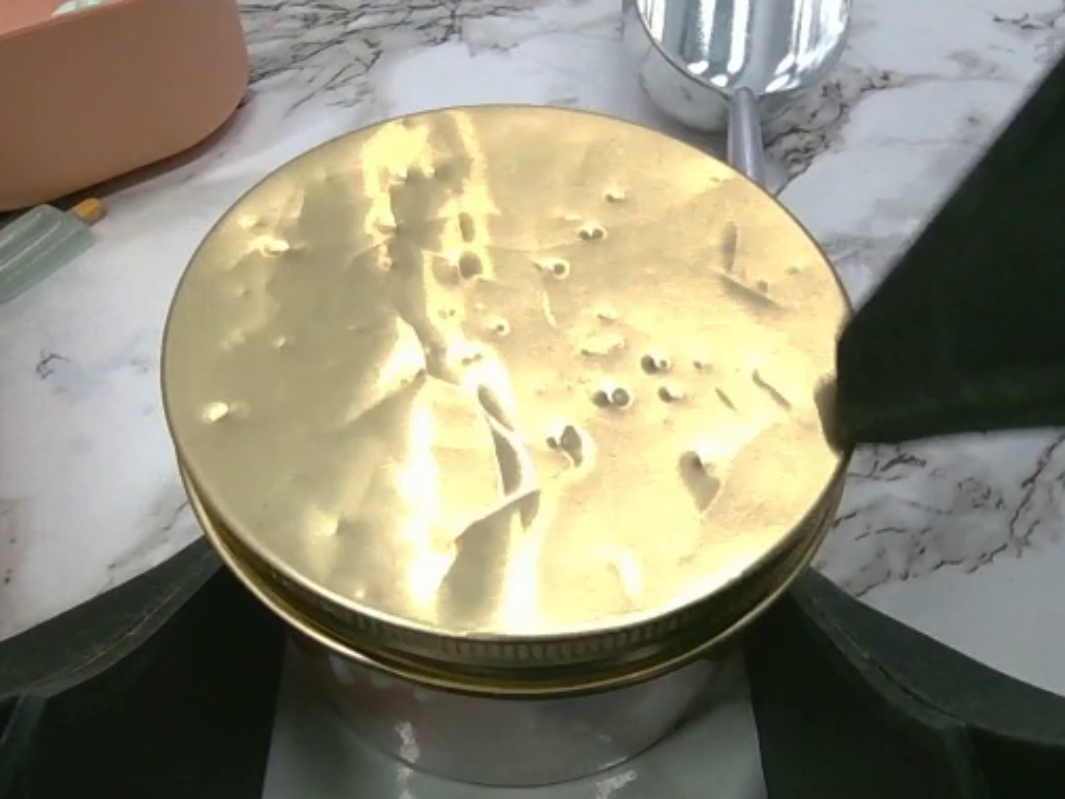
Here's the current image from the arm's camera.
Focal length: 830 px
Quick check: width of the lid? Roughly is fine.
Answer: approximately 0.07m
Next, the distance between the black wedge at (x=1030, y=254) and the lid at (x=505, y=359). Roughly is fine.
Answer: approximately 0.05m
